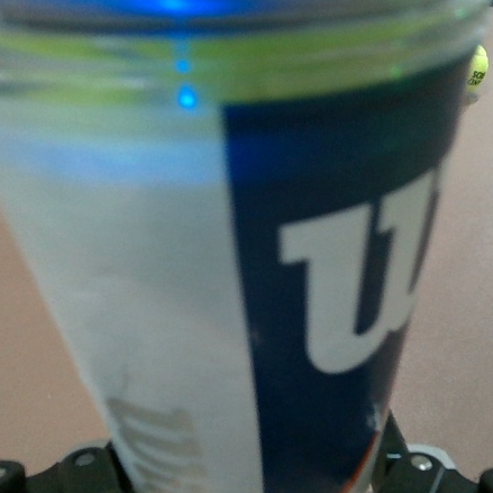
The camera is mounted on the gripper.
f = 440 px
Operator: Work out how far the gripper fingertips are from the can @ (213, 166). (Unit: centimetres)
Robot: About 11.8 centimetres straight-line.
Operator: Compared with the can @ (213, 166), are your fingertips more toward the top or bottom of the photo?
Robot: The fingertips are nearer the bottom of the photo than the can @ (213, 166).
